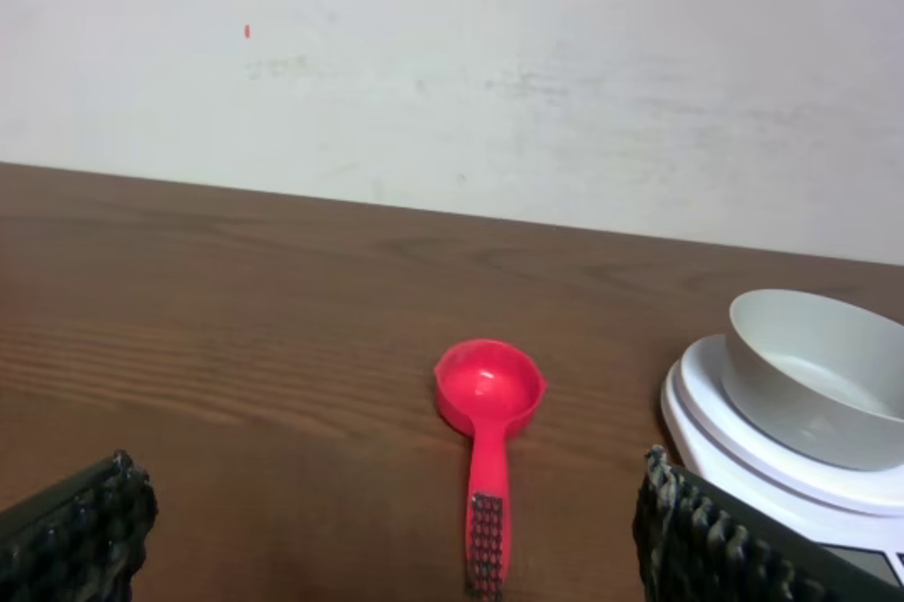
**Lining up with the white scale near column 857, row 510 — what's the left/right and up/down move for the gripper?**
Right 9.2 inches and down 5.6 inches

**What is the distance that the fingertips are from the scoop near column 489, row 378?**
Around 10.4 inches

**How much reach is still needed along the approach axis to get level with the white scale?**
Around 5.0 inches

